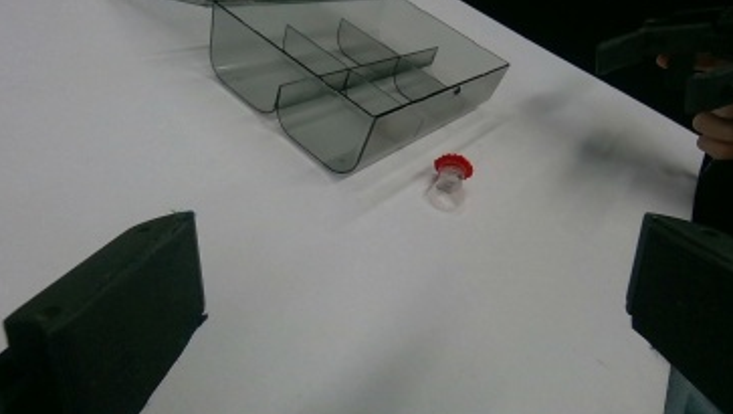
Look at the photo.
The distance between the lens and the box at (352,77) is 292mm.
The camera depth at the spot at (719,356) is 68mm.
The spot at (582,342) has a depth from the camera of 218mm.
The spot at (328,118) sits 228mm from the camera.
The spot at (328,118) lies at a distance from the box at (352,77) of about 76mm.
The estimated depth of the spot at (67,412) from the camera is 55mm.
The distance between the lens and the spot at (118,33) is 275mm.
The spot at (548,275) is at a depth of 246mm.
